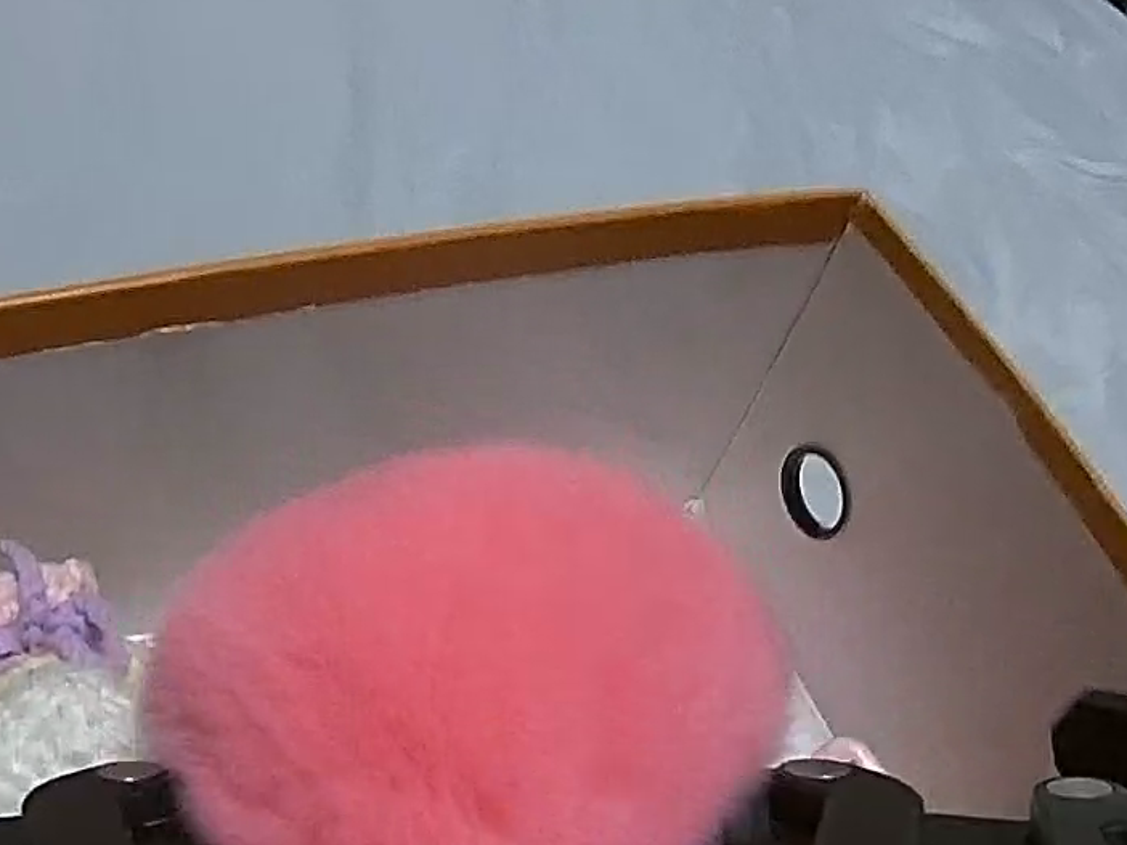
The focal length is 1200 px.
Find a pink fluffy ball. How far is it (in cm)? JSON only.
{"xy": [479, 746], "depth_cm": 10.8}
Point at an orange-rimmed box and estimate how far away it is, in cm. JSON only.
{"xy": [93, 312], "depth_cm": 19.1}
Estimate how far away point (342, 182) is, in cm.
41.5
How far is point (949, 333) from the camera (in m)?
0.24
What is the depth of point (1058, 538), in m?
0.22
